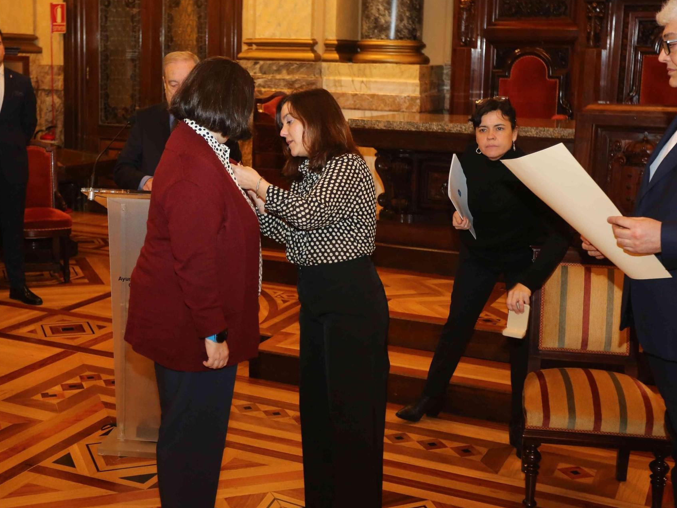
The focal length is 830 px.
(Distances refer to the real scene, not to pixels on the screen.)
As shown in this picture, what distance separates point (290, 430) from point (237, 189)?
1.79 m

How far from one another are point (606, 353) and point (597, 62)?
4.39 m

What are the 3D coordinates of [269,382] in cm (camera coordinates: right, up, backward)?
(-37, -70, -448)

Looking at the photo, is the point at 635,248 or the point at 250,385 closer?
the point at 635,248

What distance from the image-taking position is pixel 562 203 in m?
2.31

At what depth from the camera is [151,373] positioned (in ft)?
11.4

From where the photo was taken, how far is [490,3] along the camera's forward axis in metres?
7.88

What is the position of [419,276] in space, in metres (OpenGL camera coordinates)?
(0.57, -0.16, -5.85)

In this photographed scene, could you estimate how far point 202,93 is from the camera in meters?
2.30

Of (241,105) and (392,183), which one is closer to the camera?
(241,105)

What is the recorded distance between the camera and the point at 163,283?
234 centimetres

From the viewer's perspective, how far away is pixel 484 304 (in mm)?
3625

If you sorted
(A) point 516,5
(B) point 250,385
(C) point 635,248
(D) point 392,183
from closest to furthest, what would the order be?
(C) point 635,248 → (B) point 250,385 → (D) point 392,183 → (A) point 516,5

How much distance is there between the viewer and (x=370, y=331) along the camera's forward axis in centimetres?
264

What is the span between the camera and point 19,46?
9888 mm

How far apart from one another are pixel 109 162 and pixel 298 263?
6.57 m

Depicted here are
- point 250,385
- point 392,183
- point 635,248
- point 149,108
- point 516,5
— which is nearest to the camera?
point 635,248

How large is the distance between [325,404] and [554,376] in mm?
950

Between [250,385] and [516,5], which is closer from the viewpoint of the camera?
[250,385]

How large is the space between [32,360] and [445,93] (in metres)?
5.10

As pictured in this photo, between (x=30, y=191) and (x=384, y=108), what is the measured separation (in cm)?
322

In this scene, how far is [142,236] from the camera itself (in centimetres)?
328

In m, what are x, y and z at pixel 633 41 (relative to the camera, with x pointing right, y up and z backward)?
(2.50, 1.80, -7.01)
